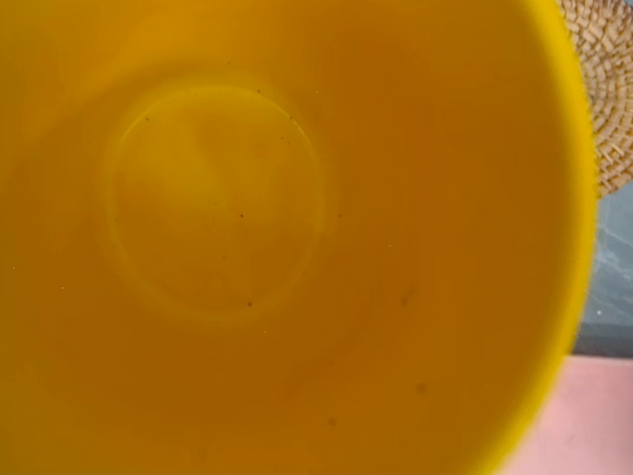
Prompt: Give me the depth of the spot at pixel (564, 320). (Unit: inches)
Response: ~2.9 inches.

Prompt: what depth is the spot at pixel (601, 231) at
(Unit: inches)
Response: ~9.5 inches.

Prompt: What's the 3D distance the spot at pixel (630, 98) to the spot at pixel (627, 83)? (Unit: inches)
Response: ~0.3 inches.

